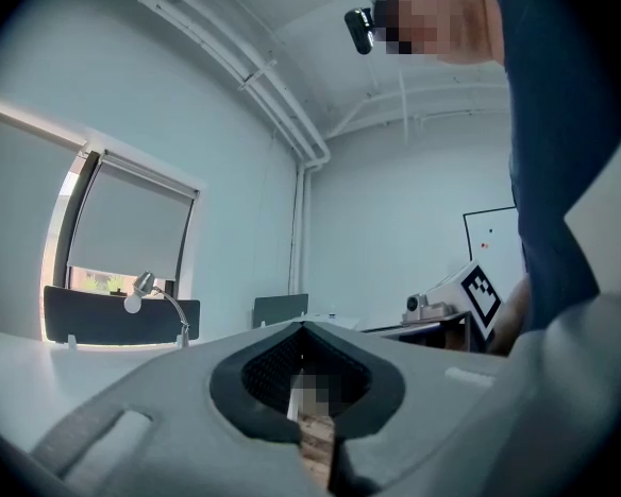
farther from lens, the spot at (381, 281) or the spot at (227, 251)	spot at (381, 281)
Euclidean distance the spot at (316, 253) to the spot at (381, 281) (feet)	2.8
range to the spot at (316, 253) (feet)	6.6
